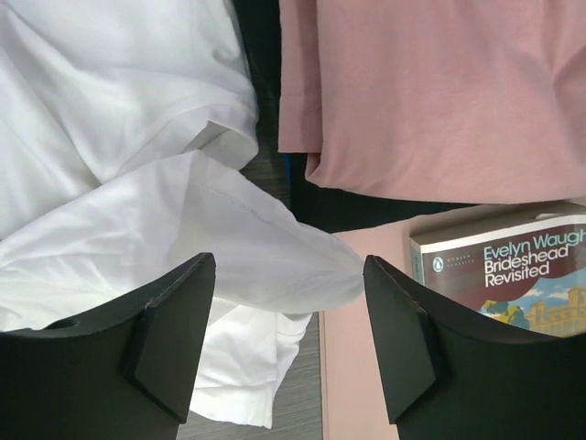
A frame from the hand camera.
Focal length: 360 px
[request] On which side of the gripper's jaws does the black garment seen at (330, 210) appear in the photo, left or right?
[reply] right
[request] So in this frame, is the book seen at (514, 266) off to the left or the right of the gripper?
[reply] right
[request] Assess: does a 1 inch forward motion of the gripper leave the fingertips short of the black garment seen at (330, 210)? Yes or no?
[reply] yes
